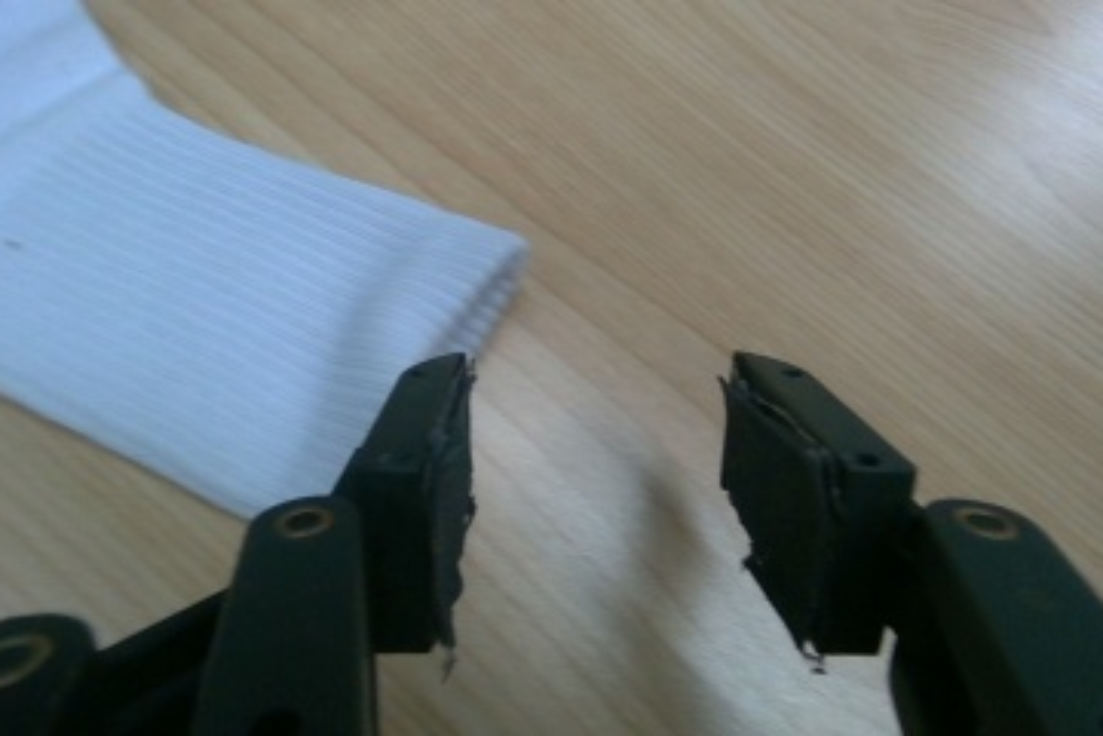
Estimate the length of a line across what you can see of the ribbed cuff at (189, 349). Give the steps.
Real size ≈ 6.8 cm
Edge pixels: (137, 458), (282, 160)
Apparent size = √((282 − 137)² + (458 − 160)²) = 331 px
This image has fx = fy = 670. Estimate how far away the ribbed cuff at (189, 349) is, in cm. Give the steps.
Distance = focal length × real size / apparent size = 670 × 6.8 / 331 = 13.8 cm
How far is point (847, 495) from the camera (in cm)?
6.9
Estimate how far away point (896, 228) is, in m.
0.155
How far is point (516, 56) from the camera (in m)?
0.171
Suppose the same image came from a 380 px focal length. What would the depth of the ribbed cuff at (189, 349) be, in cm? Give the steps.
Distance = focal length × real size / apparent size = 380 × 6.8 / 331 = 7.8 cm
